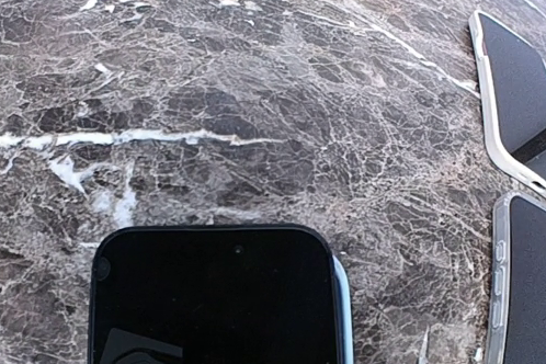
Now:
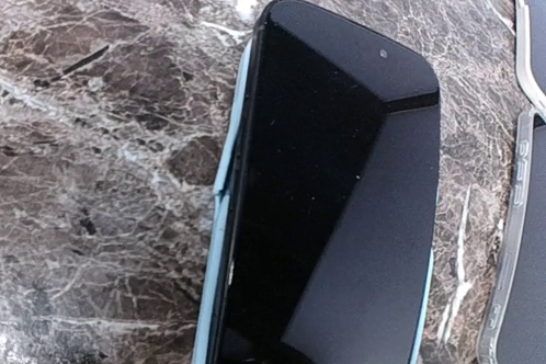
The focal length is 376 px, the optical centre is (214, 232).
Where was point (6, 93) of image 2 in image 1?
out of view
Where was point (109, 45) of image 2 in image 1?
[1, 287]
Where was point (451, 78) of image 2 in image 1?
[392, 202]
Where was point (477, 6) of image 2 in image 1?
[425, 83]
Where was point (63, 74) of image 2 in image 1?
out of view
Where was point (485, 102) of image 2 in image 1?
[444, 211]
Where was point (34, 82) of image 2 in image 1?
out of view
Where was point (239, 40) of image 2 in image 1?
hidden
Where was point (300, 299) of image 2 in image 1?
out of view
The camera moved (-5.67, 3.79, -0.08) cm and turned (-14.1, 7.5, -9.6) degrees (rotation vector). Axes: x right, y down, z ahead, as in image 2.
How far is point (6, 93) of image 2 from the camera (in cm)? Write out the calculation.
Match in image 1: out of view, so can't triangulate
Estimated depth ≈ 9.9 cm
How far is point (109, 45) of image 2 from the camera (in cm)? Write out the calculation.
Match in image 1: (1, 287)
Lens distortion: too large to triangulate
Estimated depth ≈ 10.8 cm
